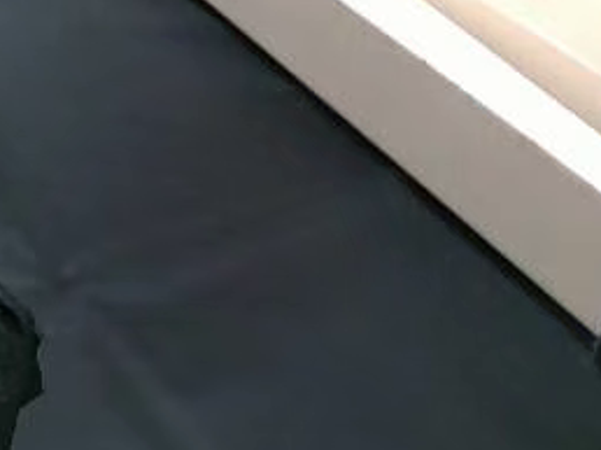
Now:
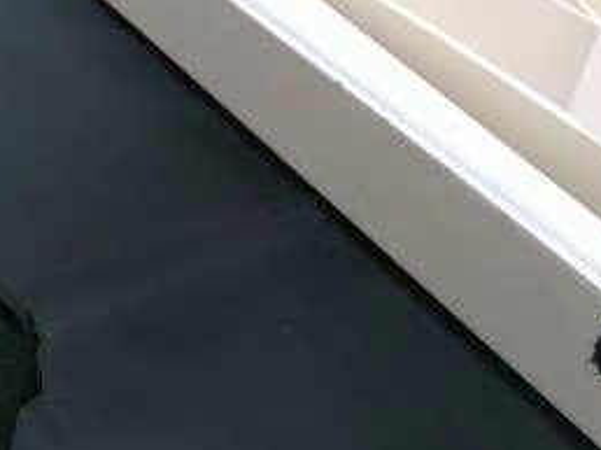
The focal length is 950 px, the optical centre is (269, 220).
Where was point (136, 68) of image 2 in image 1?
[214, 45]
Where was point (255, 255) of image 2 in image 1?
[340, 223]
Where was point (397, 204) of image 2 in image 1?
[477, 176]
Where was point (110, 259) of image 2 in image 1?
[206, 225]
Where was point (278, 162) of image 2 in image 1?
[355, 136]
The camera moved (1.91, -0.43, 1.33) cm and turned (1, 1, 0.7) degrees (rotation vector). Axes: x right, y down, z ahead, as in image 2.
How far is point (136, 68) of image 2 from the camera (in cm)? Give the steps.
In image 1: (214, 45)
Lens distortion: small
Corrected for the turn = (214, 45) rotated by (-1, -1, -0.7) degrees = (196, 63)
Parallax in x = 196 - 136 = 60 px
Pixels from centre = 196 - 269 = -73 px
Depth = (focal length · move right - pixels from centre · move ahead) / parallax = (950 · 1.91 - (-73) · 1.33) / 60 = (1814.5 - (-97.09)) / 60 = 1911.59 / 60 = 31.9 cm
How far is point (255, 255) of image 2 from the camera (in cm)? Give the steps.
In image 1: (340, 223)
Lens distortion: small
Corrected for the turn = (340, 223) rotated by (-1, -1, -0.7) degrees = (323, 239)
Parallax in x = 323 - 255 = 68 px
Pixels from centre = 323 - 269 = 54 px
Depth = (focal length · move right - pixels from centre · move ahead) / parallax = (950 · 1.91 - 54 · 1.33) / 68 = (1814.5 - 71.82) / 68 = 1742.68 / 68 = 25.6 cm
